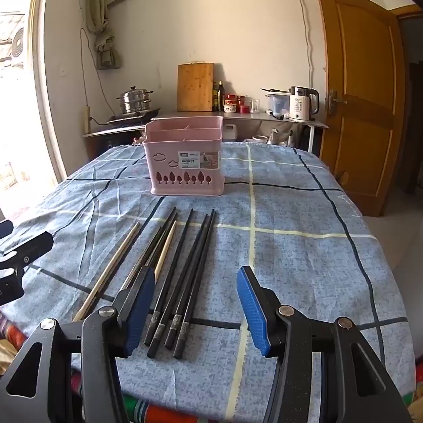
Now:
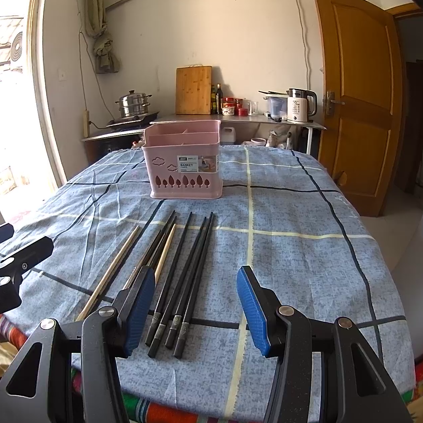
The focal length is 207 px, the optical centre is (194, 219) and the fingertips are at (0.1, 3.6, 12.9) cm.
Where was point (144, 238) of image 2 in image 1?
[144, 235]
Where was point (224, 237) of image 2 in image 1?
[225, 234]
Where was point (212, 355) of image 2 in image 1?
[212, 356]
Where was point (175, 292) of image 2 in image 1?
[175, 291]
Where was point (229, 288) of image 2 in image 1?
[230, 287]
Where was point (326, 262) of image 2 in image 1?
[328, 261]
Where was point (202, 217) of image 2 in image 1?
[204, 214]
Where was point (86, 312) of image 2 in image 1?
[85, 310]
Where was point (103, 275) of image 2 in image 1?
[102, 273]
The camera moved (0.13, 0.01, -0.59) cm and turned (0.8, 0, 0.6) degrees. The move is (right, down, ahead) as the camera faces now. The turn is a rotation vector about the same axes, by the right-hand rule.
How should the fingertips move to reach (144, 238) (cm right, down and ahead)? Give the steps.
In image 1: (144, 235)
Lens distortion: small
Corrected for the turn = (144, 235) rotated by (-0.8, 0, -0.6) degrees = (144, 238)
Disparity in x = 144 − 144 = 0 px, too small to triangulate
Depth by eye ≈ 31.3 cm
Right of the camera ≈ -7.8 cm
Down from the camera ≈ 2.9 cm
Offset = (right, down, depth) − fingertips = (-7.8, 2.9, 31.3) − (0.1, 3.6, 12.9) = (-7.9, -0.7, 18.4) cm
Between the fingers? no
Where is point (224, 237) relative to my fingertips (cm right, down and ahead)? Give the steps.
In image 1: (225, 234)
Lens distortion: small
Corrected for the turn = (225, 234) rotated by (-0.8, 0, -0.6) degrees = (225, 237)
Disparity in x = 225 − 224 = 1 px, too small to triangulate
Depth by eye ≈ 29.9 cm
Right of the camera = (x − centre x) × depth ÷ focal length = (224 − 194) × 29.9 ÷ 207 = 4.3 cm
Down from the camera = (y − centre y) × depth ÷ focal length = (237 − 219) × 29.9 ÷ 207 = 2.6 cm
Offset = (right, down, depth) − fingertips = (4.3, 2.6, 29.9) − (0.1, 3.6, 12.9) = (4.2, -1.0, 17.0) cm
Between the fingers? no
